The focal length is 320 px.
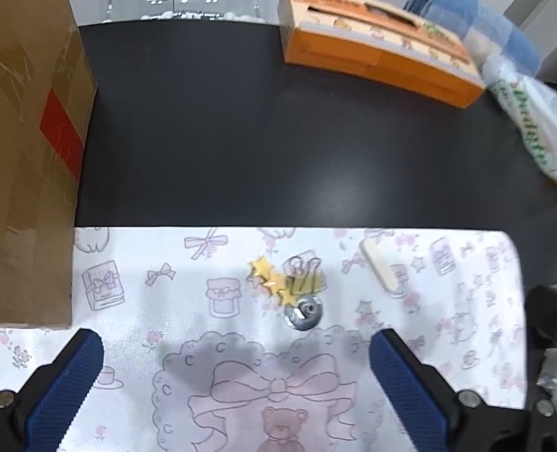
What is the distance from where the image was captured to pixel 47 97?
0.186m

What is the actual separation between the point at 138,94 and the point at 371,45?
307 millimetres

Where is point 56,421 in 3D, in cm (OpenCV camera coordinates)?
(-6.3, 5.8, 6.2)

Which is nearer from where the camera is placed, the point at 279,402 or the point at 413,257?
the point at 279,402

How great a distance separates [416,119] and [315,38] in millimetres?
189

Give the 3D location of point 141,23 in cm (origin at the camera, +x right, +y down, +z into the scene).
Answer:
(-19.3, -31.0, 37.4)

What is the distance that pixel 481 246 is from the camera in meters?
0.386

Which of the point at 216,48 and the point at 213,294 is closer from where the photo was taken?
the point at 213,294

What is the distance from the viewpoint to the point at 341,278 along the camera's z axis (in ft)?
1.042

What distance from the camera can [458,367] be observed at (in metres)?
0.322

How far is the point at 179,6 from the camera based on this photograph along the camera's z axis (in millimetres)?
768

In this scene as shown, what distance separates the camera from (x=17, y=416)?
49 millimetres

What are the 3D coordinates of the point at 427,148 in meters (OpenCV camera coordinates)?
(0.216, -0.111, 0.412)

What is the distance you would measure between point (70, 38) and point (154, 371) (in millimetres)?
325

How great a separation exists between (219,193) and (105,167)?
12.7 cm

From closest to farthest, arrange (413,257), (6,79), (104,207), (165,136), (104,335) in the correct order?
(6,79) < (104,335) < (104,207) < (165,136) < (413,257)

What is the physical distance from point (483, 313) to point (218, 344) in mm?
347

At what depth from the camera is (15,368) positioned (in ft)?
0.680

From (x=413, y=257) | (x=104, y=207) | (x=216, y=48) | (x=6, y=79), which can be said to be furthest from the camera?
(x=216, y=48)

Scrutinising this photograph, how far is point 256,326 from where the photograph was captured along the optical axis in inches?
11.13

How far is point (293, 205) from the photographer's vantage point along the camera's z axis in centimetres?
33.0

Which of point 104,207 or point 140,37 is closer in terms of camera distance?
point 104,207
